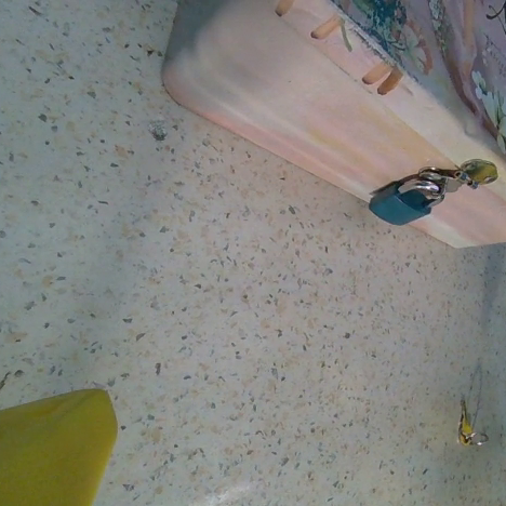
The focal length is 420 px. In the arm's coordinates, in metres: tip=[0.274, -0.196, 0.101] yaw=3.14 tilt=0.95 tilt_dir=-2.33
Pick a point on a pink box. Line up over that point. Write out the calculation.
Pink box: pixel (323, 87)
Spot straight below the gripper: (154, 377)
Offset right in the picture ~ 0.028 m
Offset up in the picture ~ 0.102 m
Picture right, in the arm's axes = (cos(yaw), sin(yaw)) = (cos(3.14), sin(3.14)) = (-1.000, 0.002)
Picture up, in the arm's axes = (-sin(yaw), cos(yaw)) = (-0.002, -1.000)
Move = offset right * picture right + offset up * picture up = 0.028 * (-1.000, 0.002) + 0.102 * (-0.002, -1.000) = (-0.028, -0.102) m
Goal = tip + move = (0.274, -0.196) + (-0.028, -0.102) = (0.246, -0.298) m
Length of the move = sqrt((-0.028)**2 + (-0.102)**2) = 0.106 m
Already lined up (within 0.02 m)? 0.106 >= 0.02, so no
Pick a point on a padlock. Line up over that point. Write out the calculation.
Padlock: pixel (404, 203)
Spot straight below the gripper: (154, 377)
Offset right in the picture ~ 0.104 m
Offset up in the picture ~ 0.080 m
Picture right, in the arm's axes = (cos(yaw), sin(yaw)) = (cos(3.14), sin(3.14)) = (-1.000, 0.002)
Picture up, in the arm's axes = (-sin(yaw), cos(yaw)) = (-0.002, -1.000)
Move = offset right * picture right + offset up * picture up = 0.104 * (-1.000, 0.002) + 0.080 * (-0.002, -1.000) = (-0.104, -0.080) m
Goal = tip + move = (0.274, -0.196) + (-0.104, -0.080) = (0.170, -0.276) m
Length of the move = sqrt((-0.104)**2 + (-0.080)**2) = 0.131 m
Already lined up (within 0.02 m)? 0.131 >= 0.02, so no
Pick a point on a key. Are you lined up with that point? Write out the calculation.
Key: pixel (466, 424)
Spot straight below the gripper: (154, 377)
Offset right in the picture ~ 0.227 m
Offset up in the picture ~ -0.049 m
Picture right, in the arm's axes = (cos(yaw), sin(yaw)) = (cos(3.14), sin(3.14)) = (-1.000, 0.002)
Picture up, in the arm's axes = (-sin(yaw), cos(yaw)) = (-0.002, -1.000)
Move = offset right * picture right + offset up * picture up = 0.227 * (-1.000, 0.002) + (-0.049) * (-0.002, -1.000) = (-0.227, 0.049) m
Goal = tip + move = (0.274, -0.196) + (-0.227, 0.049) = (0.047, -0.147) m
Length of the move = sqrt((-0.227)**2 + 0.049**2) = 0.232 m
Lined up (within 0.02 m)? 0.232 >= 0.02, so no
